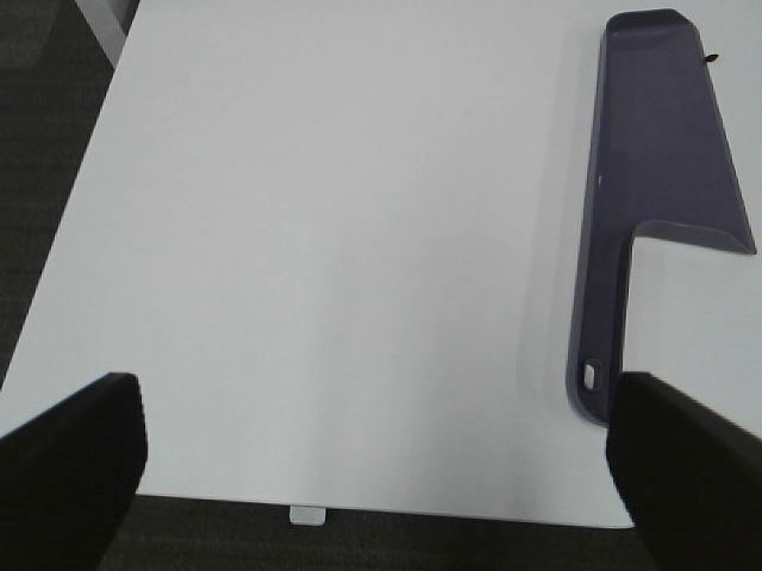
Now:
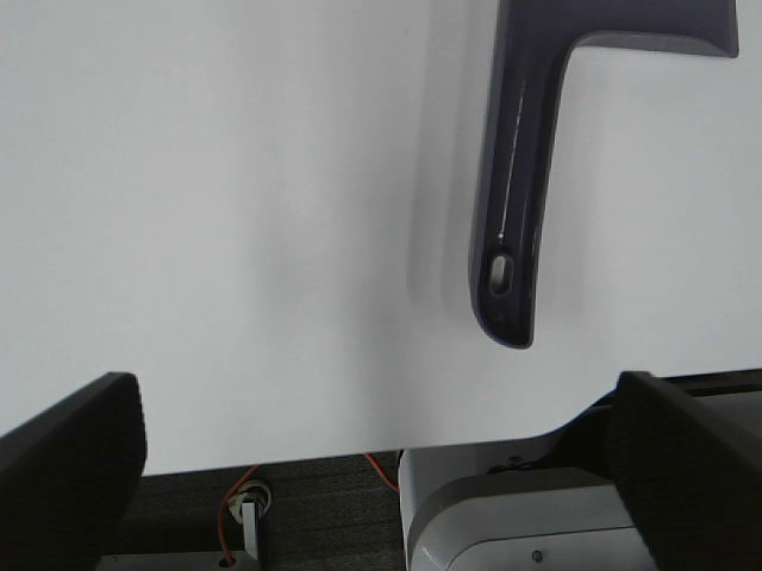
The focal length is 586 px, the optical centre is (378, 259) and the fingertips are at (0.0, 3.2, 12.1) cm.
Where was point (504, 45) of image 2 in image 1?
[588, 222]
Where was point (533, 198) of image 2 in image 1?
[616, 324]
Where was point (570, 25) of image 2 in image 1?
[633, 217]
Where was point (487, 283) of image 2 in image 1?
[582, 382]
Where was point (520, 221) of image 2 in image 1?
[607, 343]
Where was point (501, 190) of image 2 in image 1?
[591, 314]
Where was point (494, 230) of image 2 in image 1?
[586, 344]
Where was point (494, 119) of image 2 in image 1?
[584, 270]
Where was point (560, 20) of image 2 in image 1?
[626, 213]
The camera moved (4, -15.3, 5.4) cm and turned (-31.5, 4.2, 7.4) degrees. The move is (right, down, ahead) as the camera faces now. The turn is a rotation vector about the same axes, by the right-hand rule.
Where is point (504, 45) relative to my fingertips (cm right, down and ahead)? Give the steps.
Same point in image 1: (588, 222)
Lens distortion: small
With the camera's turn undone = (588, 222) rotated by (31.5, -4.2, -7.4) degrees = (550, -179)
Parallax in y = -179 - 45 = -224 px
Pixels from centre = -179 - 259 = -438 px
Depth = (focal length * move down - pixels from centre * move ahead) / parallax = (586 * (-15.3) - (-438) * 5.4) / (-224) = (-8965.8 - (-2365.2)) / (-224) = -6600.6 / (-224) = 29.5 cm
Right of the camera = (x - centre x) * depth / focal length = (504 - 378) * 29.5 / 586 = 6.3 cm
Down from the camera = (y - centre y) * depth / focal length = (45 - 259) * 29.5 / 586 = -10.8 cm
Offset = (right, down, depth) - fingertips = (6.3, -10.8, 29.5) - (0.0, 3.2, 12.1) = (6.3, -14.0, 17.4) cm
Between the fingers? no
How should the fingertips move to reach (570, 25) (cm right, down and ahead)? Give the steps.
Same point in image 1: (633, 217)
Lens distortion: small
With the camera's turn undone = (633, 217) rotated by (31.5, -4.2, -7.4) degrees = (604, -193)
Parallax in y = -193 - 25 = -218 px
Pixels from centre = -193 - 259 = -452 px
Depth = (focal length * move down - pixels from centre * move ahead) / parallax = (586 * (-15.3) - (-452) * 5.4) / (-218) = (-8965.8 - (-2440.8)) / (-218) = -6525 / (-218) = 29.9 cm
Right of the camera: about 9.7 cm
Down from the camera: about -11.9 cm
Offset = (right, down, depth) - fingertips = (9.7, -11.9, 29.9) - (0.0, 3.2, 12.1) = (9.7, -15.1, 17.8) cm
Between the fingers? no
